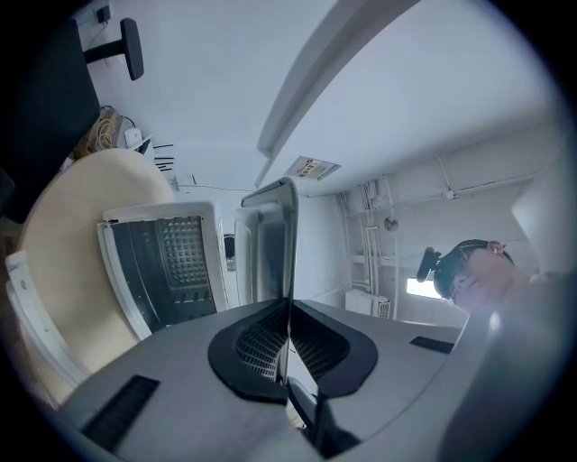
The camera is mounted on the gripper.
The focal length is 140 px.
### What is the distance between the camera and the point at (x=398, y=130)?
~0.8 m

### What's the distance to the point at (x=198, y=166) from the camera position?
~1.2 m

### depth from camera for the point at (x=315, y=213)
~2.3 m

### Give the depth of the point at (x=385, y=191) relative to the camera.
~1.8 m

